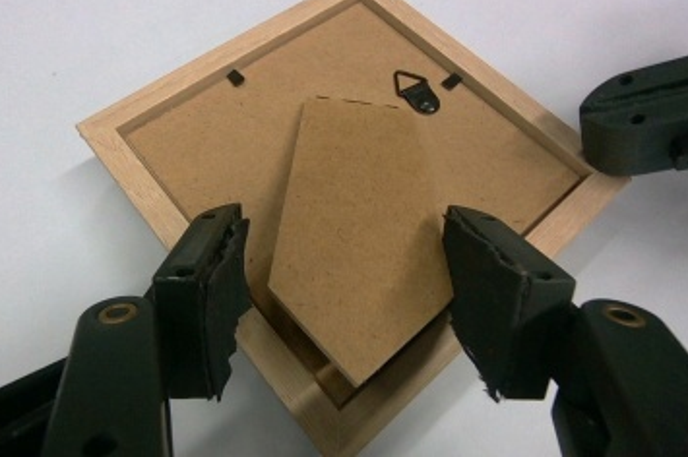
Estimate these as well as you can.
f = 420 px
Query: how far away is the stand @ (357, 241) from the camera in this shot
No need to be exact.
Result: 0.10 m
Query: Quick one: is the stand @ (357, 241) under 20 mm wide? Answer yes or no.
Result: No
